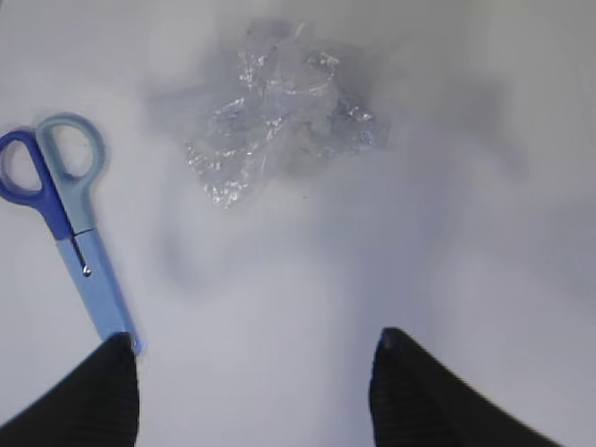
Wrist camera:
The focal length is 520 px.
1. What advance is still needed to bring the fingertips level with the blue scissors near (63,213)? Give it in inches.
5.3 inches.
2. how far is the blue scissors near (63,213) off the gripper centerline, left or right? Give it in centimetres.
Estimate: 8.8 centimetres left.
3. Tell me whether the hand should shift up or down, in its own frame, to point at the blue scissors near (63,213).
The gripper should go down.
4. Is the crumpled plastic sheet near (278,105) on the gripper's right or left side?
My answer: right.
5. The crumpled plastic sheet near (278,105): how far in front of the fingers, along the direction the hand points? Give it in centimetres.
Estimated 15.0 centimetres.
